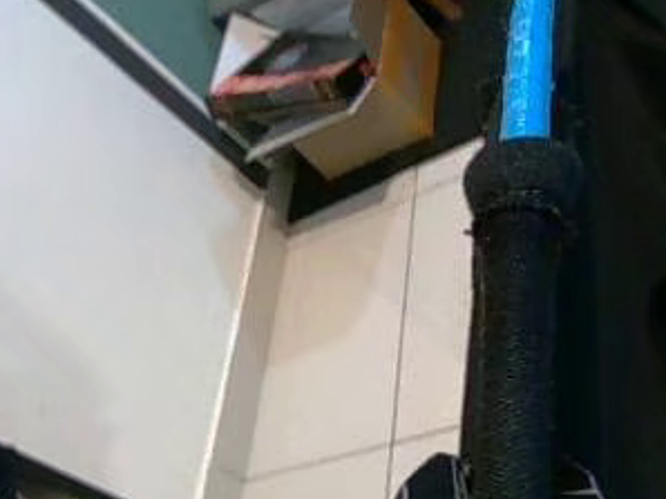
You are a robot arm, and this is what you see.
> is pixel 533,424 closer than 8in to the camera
yes
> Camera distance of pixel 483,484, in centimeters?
approximately 8.7cm
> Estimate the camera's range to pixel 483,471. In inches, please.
approximately 3.5in
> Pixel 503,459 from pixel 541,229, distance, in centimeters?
approximately 3.1cm
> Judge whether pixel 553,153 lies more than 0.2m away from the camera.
no
